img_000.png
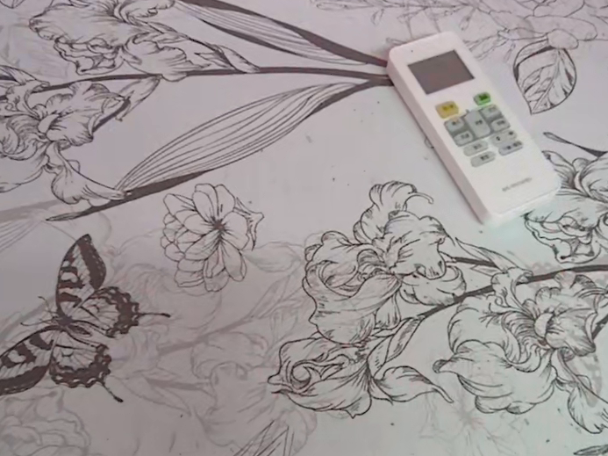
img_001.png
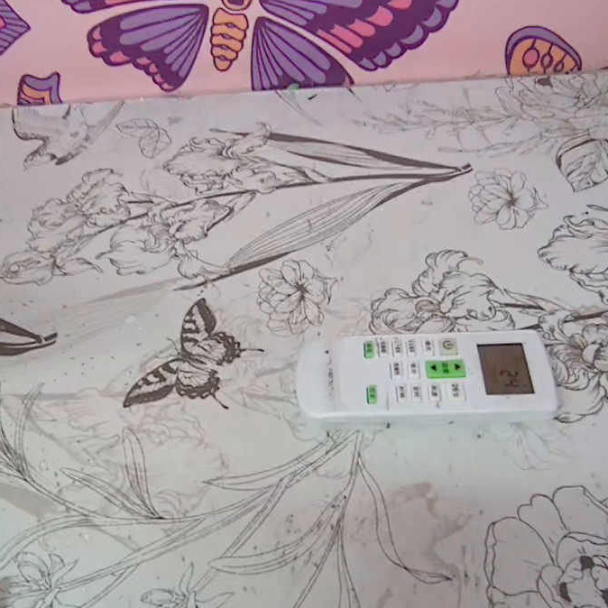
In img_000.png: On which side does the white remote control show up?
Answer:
Right.
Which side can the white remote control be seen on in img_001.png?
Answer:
Right.
